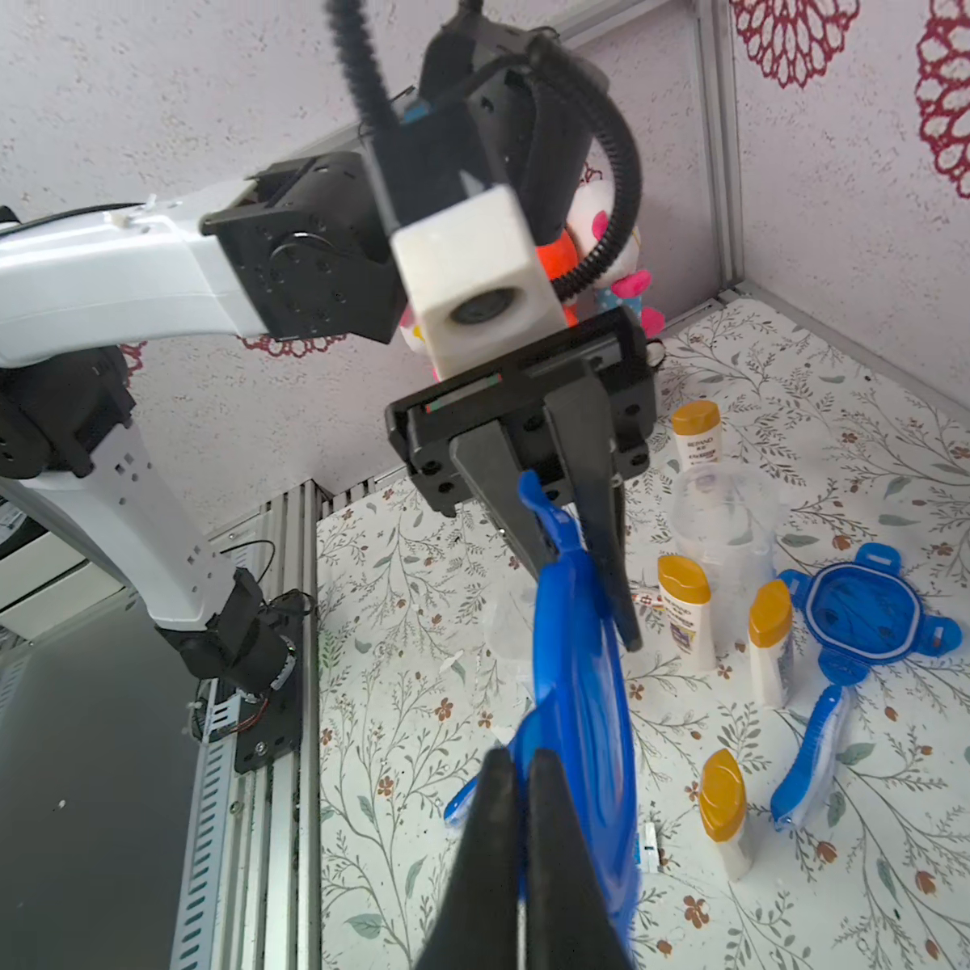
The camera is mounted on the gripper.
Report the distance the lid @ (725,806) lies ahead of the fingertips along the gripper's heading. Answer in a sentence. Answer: The approach-axis offset between the TCP and the lid @ (725,806) is 0.127 m.
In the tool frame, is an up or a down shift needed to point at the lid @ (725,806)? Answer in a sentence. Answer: To aim directly at the lid @ (725,806), the end effector must shift, in its own frame, down.
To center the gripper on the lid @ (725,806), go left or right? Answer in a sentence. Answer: The lid @ (725,806) is positioned to the gripper's right.
